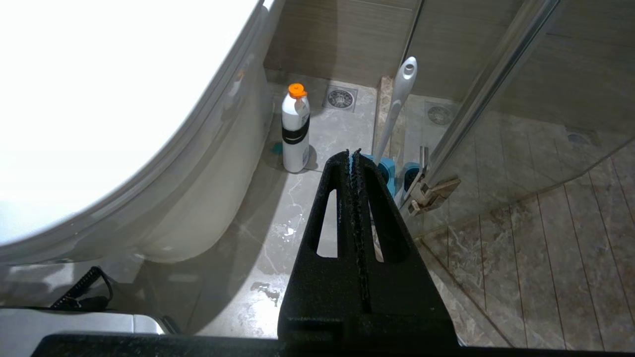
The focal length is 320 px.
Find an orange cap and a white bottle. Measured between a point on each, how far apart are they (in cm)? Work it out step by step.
Orange cap: at (296, 88), depth ≈ 59.0 cm
White bottle: at (296, 112), depth ≈ 60.7 cm
Difference in the image plane ≈ 4.0 cm
Depth difference = 60.7 − 59.0 = 1.7 cm
Distance = √(difference in the image plane² + depth difference²) = √(4.0² + 1.7²) = 4.3 cm
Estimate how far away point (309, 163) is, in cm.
81.1
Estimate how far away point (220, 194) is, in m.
0.640
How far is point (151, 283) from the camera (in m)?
0.662
